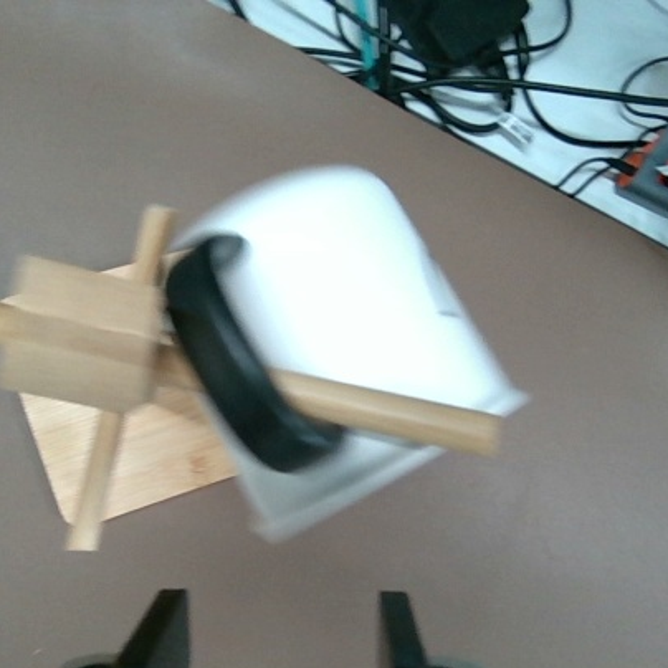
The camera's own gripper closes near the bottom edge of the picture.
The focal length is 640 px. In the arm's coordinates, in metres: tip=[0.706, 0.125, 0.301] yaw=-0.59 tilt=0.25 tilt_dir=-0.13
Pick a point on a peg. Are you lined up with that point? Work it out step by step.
Peg: pixel (415, 422)
Going straight down, the gripper lands at: (214, 502)
Offset right in the picture ≈ 0.025 m
Offset up in the picture ≈ 0.056 m
Picture right, in the arm's axes = (cos(yaw), sin(yaw)) = (cos(-0.59), sin(-0.59)) = (0.831, -0.556)
Picture up, in the arm's axes = (-sin(yaw), cos(yaw)) = (0.556, 0.831)
Move = offset right × picture right + offset up × picture up = 0.025 × (0.831, -0.556) + 0.056 × (0.556, 0.831) = (0.052, 0.033) m
New position = tip + move = (0.706, 0.125) + (0.052, 0.033) = (0.758, 0.158) m
Distance to move = √(0.052² + 0.033²) = 0.062 m
Lined up (within 0.02 m)? 0.062 ≥ 0.02, so no
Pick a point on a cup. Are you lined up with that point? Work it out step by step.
Cup: pixel (357, 298)
Going straight down, the gripper lands at: (214, 502)
Offset right in the picture ≈ 0.021 m
Offset up in the picture ≈ 0.089 m
Picture right, in the arm's axes = (cos(yaw), sin(yaw)) = (cos(-0.59), sin(-0.59)) = (0.831, -0.556)
Picture up, in the arm's axes = (-sin(yaw), cos(yaw)) = (0.556, 0.831)
Move = offset right × picture right + offset up × picture up = 0.021 × (0.831, -0.556) + 0.089 × (0.556, 0.831) = (0.067, 0.062) m
New position = tip + move = (0.706, 0.125) + (0.067, 0.062) = (0.773, 0.187) m
Distance to move = √(0.067² + 0.062²) = 0.091 m
Lined up (within 0.02 m)? 0.091 ≥ 0.02, so no
